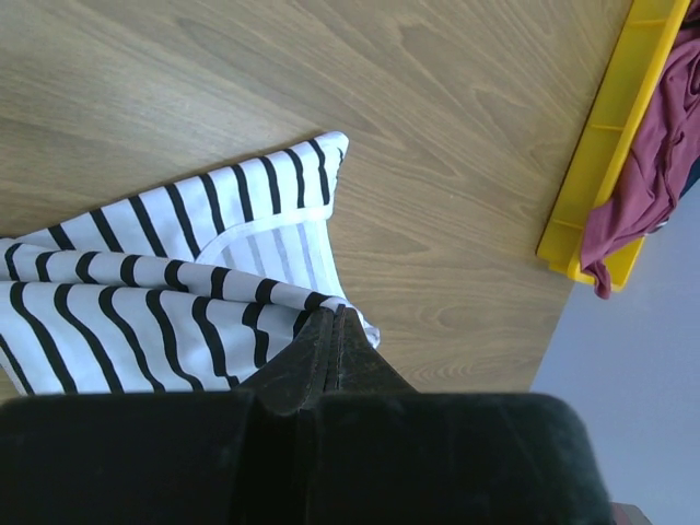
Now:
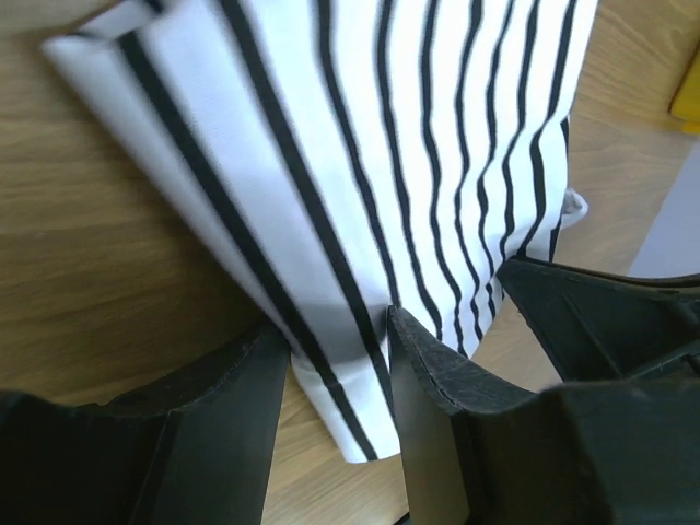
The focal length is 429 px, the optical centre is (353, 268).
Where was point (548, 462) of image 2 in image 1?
on the gripper
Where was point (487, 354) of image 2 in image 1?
hidden
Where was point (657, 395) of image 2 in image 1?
on the gripper
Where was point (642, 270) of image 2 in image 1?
[548, 378]
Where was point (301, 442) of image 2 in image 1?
hidden
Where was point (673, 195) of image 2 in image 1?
[567, 319]
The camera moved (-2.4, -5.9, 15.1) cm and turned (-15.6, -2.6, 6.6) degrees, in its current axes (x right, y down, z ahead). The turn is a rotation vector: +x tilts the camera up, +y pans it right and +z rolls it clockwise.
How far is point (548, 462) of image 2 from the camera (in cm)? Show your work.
In image 1: it moves with the camera, so can't triangulate
Depth by eye ≈ 3.4 cm
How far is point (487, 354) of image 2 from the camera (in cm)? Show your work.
In image 1: hidden, so can't triangulate
Depth by eye ≈ 32.2 cm
